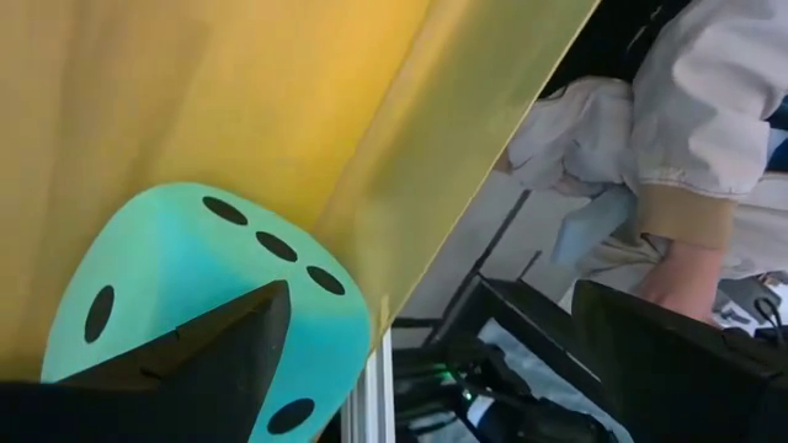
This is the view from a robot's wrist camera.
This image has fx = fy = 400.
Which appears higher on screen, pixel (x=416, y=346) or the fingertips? The fingertips.
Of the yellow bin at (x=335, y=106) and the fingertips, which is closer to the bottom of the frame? The fingertips.
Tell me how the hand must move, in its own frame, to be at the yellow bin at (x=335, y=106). Left: 1.5 inches / up: 1.8 inches / forward: 3.4 inches.
